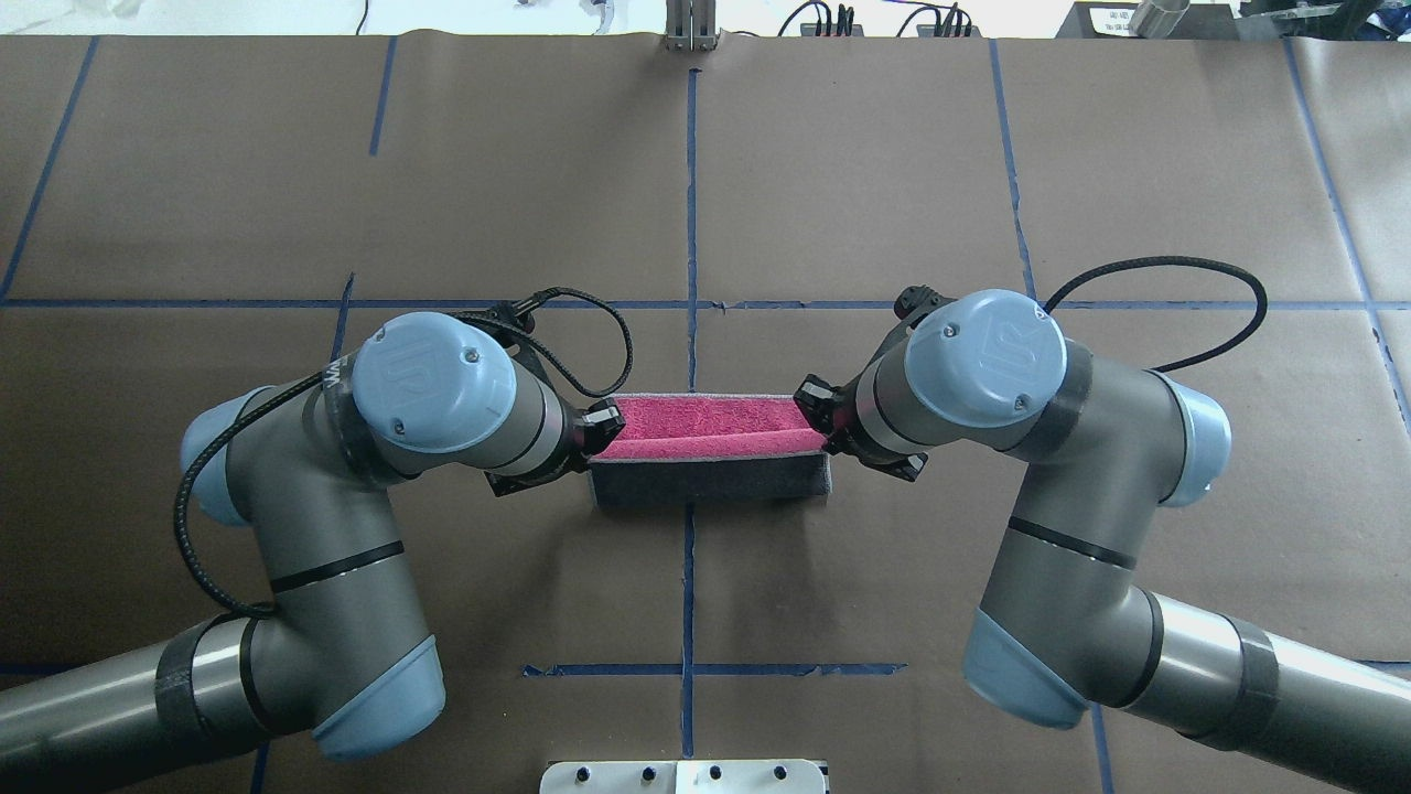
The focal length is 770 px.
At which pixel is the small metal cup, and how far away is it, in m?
(1152, 18), 1.078 m
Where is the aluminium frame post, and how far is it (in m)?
(689, 24), 0.992 m
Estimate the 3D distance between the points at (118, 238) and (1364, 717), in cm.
123.8
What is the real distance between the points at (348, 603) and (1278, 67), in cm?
126.0
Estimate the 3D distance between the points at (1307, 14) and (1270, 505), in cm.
82.9
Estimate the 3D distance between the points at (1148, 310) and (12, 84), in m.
1.443
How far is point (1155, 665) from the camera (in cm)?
43.8
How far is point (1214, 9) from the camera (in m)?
1.123
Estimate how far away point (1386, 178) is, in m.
0.975
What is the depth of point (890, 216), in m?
0.942
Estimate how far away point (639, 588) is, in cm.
78.5
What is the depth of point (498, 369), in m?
0.435
